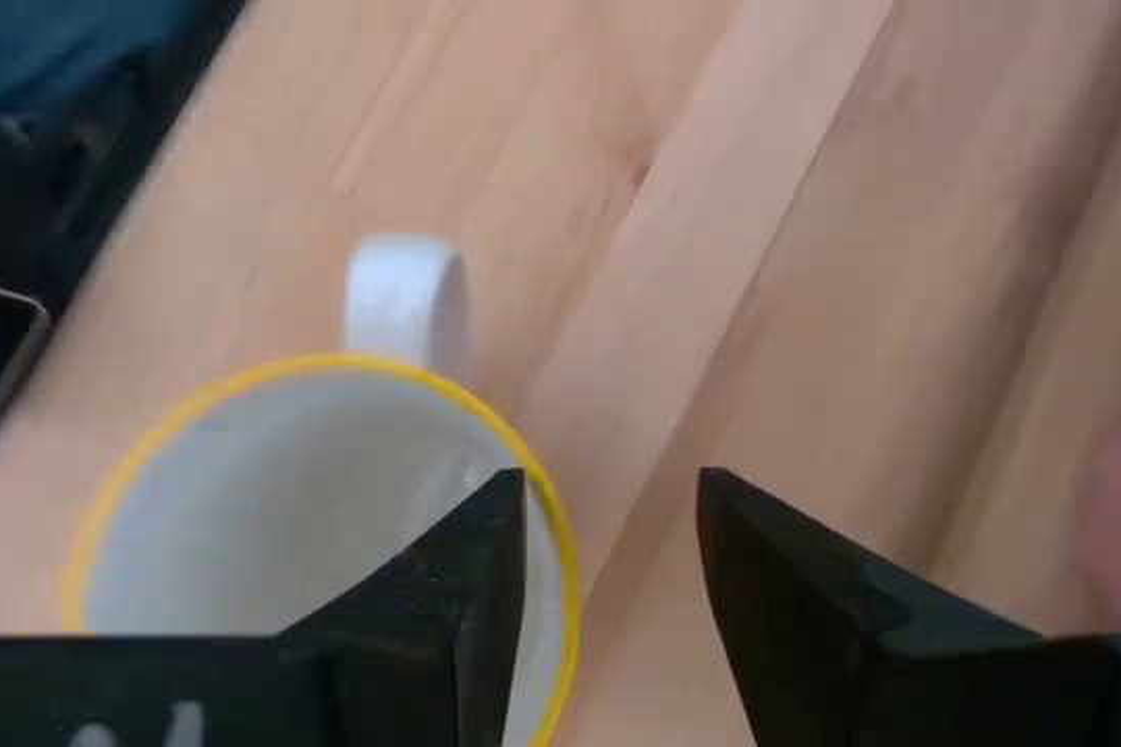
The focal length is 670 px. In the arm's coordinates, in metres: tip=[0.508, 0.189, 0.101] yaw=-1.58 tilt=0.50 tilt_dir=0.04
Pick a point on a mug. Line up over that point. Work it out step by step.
Mug: at (266, 486)
Where the gripper would land: (597, 480)
Offset right in the image: about -0.063 m
Offset up in the image: about 0.000 m
Image right, in the arm's axes = (cos(yaw), sin(yaw)) = (cos(-1.58), sin(-1.58)) = (-0.009, -1.000)
Image up, in the arm's axes = (-sin(yaw), cos(yaw)) = (1.000, -0.009)
Move = offset right * image right + offset up * image up = -0.063 * (-0.009, -1.000) + 0.000 * (1.000, -0.009) = (0.001, 0.063) m
Goal = tip + move = (0.508, 0.189) + (0.001, 0.063) = (0.509, 0.252) m
Distance to move = sqrt(0.001^2 + 0.063^2) = 0.063 m
Lined up before moving (within 0.02 m)? 0.063 >= 0.02, so no
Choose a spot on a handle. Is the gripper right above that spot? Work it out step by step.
Handle: at (405, 293)
Where the gripper would land: (597, 480)
Offset right in the image: about -0.037 m
Offset up in the image: about 0.035 m
Image right, in the arm's axes = (cos(yaw), sin(yaw)) = (cos(-1.58), sin(-1.58)) = (-0.009, -1.000)
Image up, in the arm's axes = (-sin(yaw), cos(yaw)) = (1.000, -0.009)
Move = offset right * image right + offset up * image up = -0.037 * (-0.009, -1.000) + 0.035 * (1.000, -0.009) = (0.035, 0.037) m
Goal = tip + move = (0.508, 0.189) + (0.035, 0.037) = (0.543, 0.226) m
Distance to move = sqrt(0.035^2 + 0.037^2) = 0.051 m
Lined up (within 0.02 m)? 0.051 >= 0.02, so no
